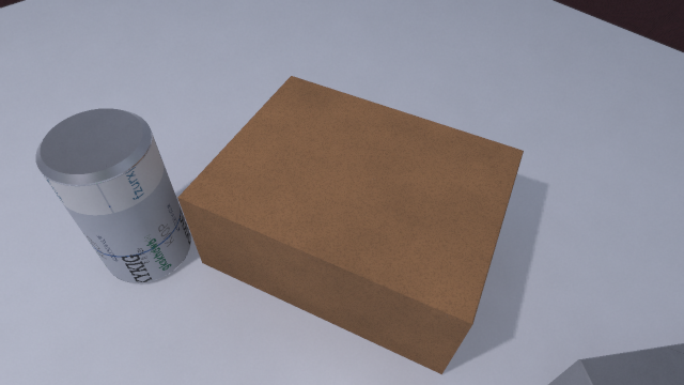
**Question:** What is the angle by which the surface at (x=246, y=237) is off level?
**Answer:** ~90°

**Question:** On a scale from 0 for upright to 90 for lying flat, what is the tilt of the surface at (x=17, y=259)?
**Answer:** ~90°

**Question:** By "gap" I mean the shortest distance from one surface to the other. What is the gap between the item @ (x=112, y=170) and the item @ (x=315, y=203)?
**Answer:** ~1.3 cm

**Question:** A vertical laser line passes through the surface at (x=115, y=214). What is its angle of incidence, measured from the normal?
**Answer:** ~90°

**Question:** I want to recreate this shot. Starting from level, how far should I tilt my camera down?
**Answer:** ~50°

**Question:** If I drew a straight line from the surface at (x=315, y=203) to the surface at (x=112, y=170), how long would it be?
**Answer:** ~12.2 cm

